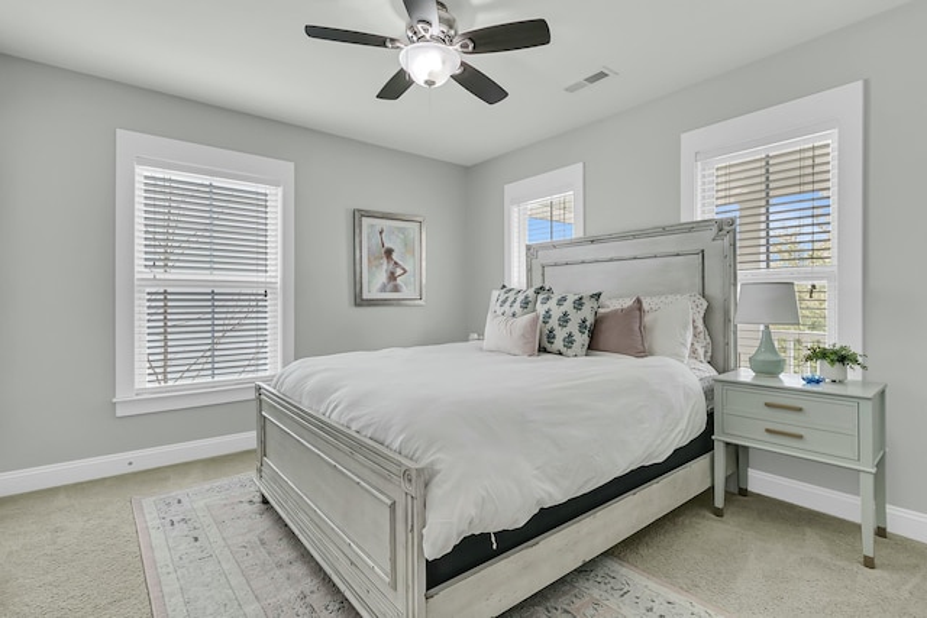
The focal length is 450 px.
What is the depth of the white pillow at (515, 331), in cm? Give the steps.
Edges: (483, 334), (539, 334)
Physical size ≈ 36.6 cm
Size in pixels = 539 − 483 = 56 px
Depth = focal length × physical size / size in pixels = 450 × 36.6 / 56 = 294.1 cm
